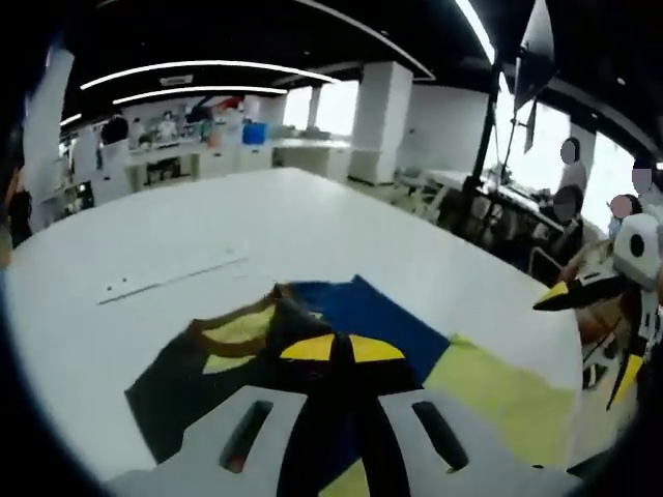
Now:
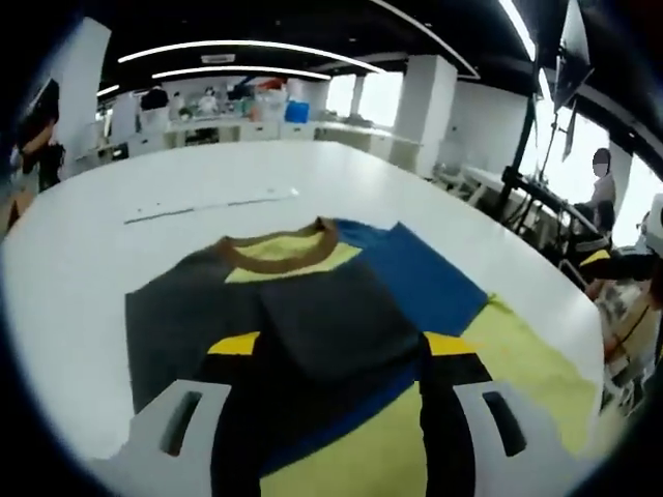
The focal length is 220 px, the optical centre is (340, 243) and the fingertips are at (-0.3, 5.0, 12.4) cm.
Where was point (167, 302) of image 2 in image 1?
[162, 397]
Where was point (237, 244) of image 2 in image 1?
[206, 327]
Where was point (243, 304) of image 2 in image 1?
[222, 393]
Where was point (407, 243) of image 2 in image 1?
[367, 298]
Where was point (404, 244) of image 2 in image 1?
[364, 300]
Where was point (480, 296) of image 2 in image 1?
[442, 341]
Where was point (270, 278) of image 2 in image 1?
[242, 362]
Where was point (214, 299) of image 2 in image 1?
[200, 391]
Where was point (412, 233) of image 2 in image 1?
[372, 287]
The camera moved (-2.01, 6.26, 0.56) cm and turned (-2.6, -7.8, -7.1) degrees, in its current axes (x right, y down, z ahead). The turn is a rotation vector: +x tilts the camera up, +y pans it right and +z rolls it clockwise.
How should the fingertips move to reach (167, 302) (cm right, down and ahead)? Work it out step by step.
Same point in image 1: (162, 397)
Lens distortion: too large to triangulate
Estimated depth ≈ 13.1 cm
Right of the camera ≈ -13.9 cm
Down from the camera ≈ 4.7 cm
Offset = (right, down, depth) - fingertips = (-13.9, 4.7, 13.1) - (-0.3, 5.0, 12.4) = (-13.6, -0.3, 0.7) cm
Is that point where the fingertips would close? no
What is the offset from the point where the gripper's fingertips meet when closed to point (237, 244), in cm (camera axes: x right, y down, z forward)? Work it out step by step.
Same point in image 1: (206, 327)
Lens distortion: too large to triangulate
Estimated depth ≈ 20.6 cm
Right of the camera ≈ -10.4 cm
Down from the camera ≈ 0.1 cm
Offset = (right, down, depth) - fingertips = (-10.4, 0.1, 20.6) - (-0.3, 5.0, 12.4) = (-10.1, -4.9, 8.2) cm
Is that point where the fingertips would close? no
